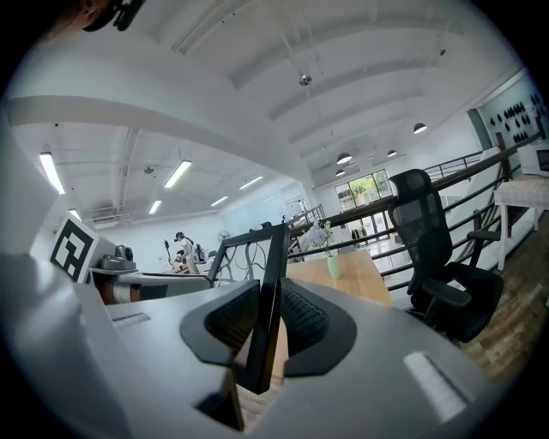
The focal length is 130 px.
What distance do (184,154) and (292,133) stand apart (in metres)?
3.39

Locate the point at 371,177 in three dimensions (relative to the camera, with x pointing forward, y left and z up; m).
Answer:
(6.092, -5.485, 2.195)

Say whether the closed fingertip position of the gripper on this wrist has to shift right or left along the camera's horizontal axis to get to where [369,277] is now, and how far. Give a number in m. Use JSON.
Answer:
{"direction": "right", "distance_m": 0.457}

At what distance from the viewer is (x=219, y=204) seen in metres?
6.84

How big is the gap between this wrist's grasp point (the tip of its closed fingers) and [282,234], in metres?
0.05

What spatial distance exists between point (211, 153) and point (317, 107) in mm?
3403

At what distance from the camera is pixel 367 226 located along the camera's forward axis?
702.6 cm

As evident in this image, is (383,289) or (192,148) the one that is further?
(192,148)

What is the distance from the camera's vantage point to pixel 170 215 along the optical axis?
5.28m

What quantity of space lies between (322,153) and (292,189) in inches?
87.82

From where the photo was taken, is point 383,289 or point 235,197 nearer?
point 383,289

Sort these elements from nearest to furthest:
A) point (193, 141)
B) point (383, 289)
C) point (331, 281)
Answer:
point (383, 289) → point (331, 281) → point (193, 141)

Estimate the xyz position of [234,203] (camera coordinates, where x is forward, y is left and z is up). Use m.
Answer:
(6.845, 2.083, 0.728)

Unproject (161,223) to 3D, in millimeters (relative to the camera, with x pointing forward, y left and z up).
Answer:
(4854, 5084, -290)

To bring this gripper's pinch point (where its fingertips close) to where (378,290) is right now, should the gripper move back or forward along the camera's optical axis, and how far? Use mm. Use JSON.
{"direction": "forward", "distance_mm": 283}

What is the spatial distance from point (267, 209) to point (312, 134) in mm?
3800

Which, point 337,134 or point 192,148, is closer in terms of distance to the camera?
point 192,148

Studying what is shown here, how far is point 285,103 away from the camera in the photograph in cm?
255.7

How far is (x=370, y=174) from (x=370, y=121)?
130.11 inches

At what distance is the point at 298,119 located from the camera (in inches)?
128.44

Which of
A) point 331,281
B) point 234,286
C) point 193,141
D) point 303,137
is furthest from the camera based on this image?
point 303,137

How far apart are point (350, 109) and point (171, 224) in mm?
8489

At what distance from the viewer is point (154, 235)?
14.665 feet

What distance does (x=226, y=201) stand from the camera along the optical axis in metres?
6.72

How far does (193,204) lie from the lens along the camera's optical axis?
6.20 m

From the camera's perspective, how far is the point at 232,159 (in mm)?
4285

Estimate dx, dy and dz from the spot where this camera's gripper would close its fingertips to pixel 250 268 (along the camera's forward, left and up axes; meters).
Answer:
(0.027, 0.018, -0.003)
